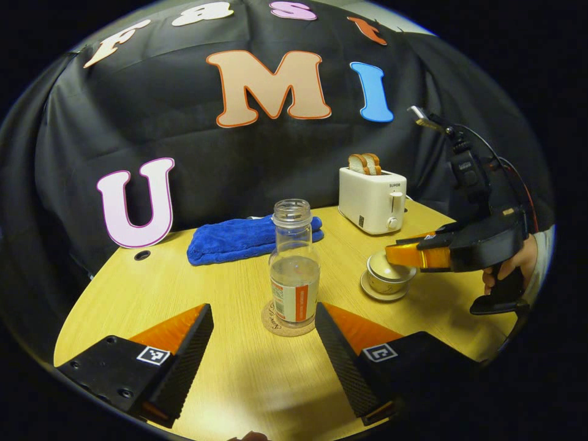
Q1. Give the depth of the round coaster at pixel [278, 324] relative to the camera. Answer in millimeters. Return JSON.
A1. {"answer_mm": 234}

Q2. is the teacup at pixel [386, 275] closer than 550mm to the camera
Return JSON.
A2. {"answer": true}

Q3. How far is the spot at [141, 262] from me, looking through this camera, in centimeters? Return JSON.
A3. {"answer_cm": 38.6}

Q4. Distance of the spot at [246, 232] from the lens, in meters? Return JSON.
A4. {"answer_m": 0.475}

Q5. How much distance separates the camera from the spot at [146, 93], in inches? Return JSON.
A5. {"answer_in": 12.6}

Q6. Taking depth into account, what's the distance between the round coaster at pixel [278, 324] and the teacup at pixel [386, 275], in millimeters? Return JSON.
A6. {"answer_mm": 170}

